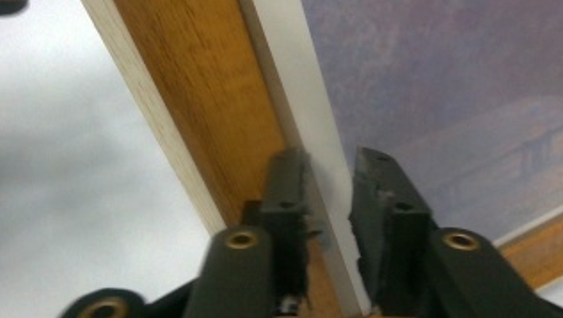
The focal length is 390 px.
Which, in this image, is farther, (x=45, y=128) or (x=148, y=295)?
(x=45, y=128)

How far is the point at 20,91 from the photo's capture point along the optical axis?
0.321 m

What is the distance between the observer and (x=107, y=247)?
22.5cm

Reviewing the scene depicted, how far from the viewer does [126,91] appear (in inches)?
11.93

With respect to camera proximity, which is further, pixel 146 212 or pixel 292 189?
pixel 146 212

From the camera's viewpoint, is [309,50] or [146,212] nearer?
[309,50]

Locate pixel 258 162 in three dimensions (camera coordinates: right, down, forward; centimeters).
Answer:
(-0.6, 0.1, 9.5)

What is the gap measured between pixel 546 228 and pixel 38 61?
0.392m

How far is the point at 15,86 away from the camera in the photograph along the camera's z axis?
0.327 metres

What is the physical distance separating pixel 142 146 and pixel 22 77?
154 mm

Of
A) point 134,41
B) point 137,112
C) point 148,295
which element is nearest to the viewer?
point 134,41

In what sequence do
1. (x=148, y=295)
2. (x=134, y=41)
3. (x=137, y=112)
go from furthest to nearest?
1. (x=137, y=112)
2. (x=148, y=295)
3. (x=134, y=41)

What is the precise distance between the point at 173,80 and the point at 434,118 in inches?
2.80

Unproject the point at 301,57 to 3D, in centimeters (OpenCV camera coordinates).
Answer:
(0.4, -2.3, 8.7)

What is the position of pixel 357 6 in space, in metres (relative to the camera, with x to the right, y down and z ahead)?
(0.017, -0.034, 0.085)

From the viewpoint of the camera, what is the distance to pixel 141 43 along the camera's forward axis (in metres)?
0.075

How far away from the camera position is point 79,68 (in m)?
0.328

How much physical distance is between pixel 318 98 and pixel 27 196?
243 millimetres

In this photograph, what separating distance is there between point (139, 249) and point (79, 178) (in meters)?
0.076

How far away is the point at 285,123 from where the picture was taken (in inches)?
3.64

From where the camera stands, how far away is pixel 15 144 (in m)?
0.285

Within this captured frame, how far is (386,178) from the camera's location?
8.6 centimetres
